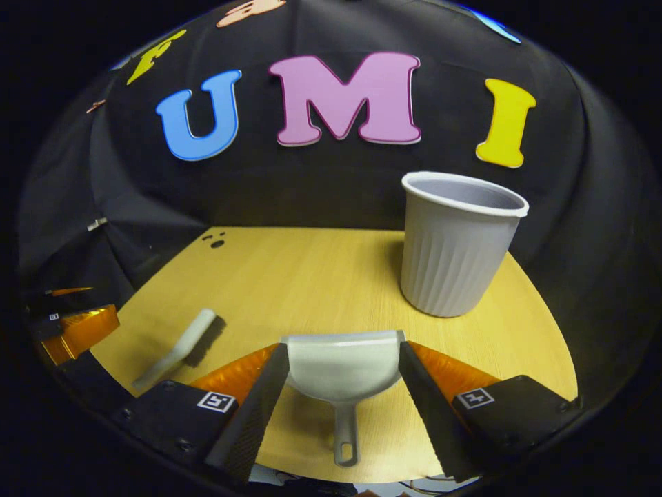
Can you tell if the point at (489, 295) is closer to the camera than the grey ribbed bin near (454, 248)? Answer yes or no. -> No.
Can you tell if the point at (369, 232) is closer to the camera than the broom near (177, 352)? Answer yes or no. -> No.
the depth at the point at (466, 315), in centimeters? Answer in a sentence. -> The depth of the point at (466, 315) is 36.5 cm.
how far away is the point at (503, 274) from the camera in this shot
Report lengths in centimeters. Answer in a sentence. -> The point at (503, 274) has a depth from the camera of 45.2 cm.
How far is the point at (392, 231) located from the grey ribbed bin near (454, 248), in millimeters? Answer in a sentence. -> The Euclidean distance from the point at (392, 231) to the grey ribbed bin near (454, 248) measures 400 mm.
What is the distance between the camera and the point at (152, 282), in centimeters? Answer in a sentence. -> The distance between the lens and the point at (152, 282) is 50.5 cm.
